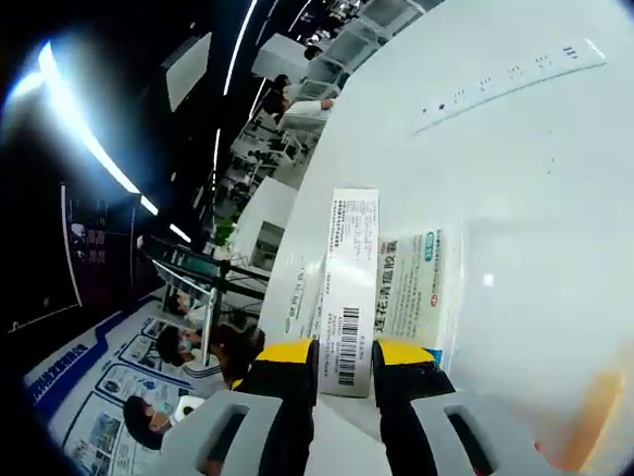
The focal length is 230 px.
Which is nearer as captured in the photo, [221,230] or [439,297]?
[439,297]

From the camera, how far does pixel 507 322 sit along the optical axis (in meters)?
0.11

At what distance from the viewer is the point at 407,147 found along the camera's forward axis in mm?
280

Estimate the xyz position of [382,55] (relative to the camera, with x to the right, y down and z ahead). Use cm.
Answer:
(19.1, -60.0, 55.5)

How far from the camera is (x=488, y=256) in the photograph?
137mm

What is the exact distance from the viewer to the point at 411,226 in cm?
22.8

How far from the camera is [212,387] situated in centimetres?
124.0

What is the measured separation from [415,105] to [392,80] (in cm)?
18.9

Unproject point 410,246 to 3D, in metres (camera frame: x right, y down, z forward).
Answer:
(0.074, 0.007, 0.172)

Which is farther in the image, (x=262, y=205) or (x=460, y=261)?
(x=262, y=205)

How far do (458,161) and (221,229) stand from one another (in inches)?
116.72

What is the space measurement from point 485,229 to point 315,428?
0.31 meters

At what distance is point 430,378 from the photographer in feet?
0.22

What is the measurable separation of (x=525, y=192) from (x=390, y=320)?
147 millimetres

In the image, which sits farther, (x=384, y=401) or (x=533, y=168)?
(x=533, y=168)

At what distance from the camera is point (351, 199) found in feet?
0.42

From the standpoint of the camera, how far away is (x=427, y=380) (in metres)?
0.07

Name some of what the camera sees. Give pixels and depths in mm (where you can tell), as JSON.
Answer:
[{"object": "white medicine box", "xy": [347, 287], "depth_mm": 114}, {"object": "power strip", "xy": [506, 76], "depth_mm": 142}, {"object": "blue-and-white box", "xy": [408, 289], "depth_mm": 158}, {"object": "clear storage bin", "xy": [494, 301]}]
